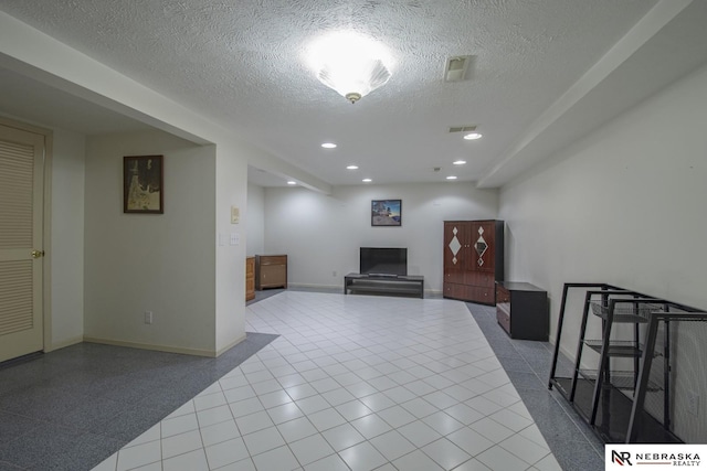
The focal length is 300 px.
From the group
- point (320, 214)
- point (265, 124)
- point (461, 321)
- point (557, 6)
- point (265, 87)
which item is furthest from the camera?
point (320, 214)

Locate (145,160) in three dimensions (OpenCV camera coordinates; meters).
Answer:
(-2.38, -0.86, 3.46)

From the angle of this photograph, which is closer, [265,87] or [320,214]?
[265,87]

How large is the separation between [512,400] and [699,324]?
1300mm

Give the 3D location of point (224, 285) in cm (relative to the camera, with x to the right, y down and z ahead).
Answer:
(-144, 56, 340)

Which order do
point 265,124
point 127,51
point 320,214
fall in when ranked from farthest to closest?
point 320,214 > point 265,124 > point 127,51

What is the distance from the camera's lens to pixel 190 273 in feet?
10.9

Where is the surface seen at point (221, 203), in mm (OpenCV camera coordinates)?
(-1446, -351, 3320)

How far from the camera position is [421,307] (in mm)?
5633

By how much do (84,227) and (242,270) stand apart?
1.97 metres

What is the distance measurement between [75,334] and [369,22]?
15.1 feet

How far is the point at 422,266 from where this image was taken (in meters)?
7.04

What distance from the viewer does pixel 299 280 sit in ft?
25.3

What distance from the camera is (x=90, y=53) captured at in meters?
1.91

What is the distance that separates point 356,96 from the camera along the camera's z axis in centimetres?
193

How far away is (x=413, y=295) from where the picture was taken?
661 cm

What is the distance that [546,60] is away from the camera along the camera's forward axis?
1.94 metres

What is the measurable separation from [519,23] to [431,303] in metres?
5.01

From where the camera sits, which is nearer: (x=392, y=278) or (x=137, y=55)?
(x=137, y=55)

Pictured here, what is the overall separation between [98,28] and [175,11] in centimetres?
52

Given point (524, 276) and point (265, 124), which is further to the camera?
point (524, 276)

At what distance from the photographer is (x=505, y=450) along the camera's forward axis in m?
1.86

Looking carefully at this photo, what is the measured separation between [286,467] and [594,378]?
2.23 meters
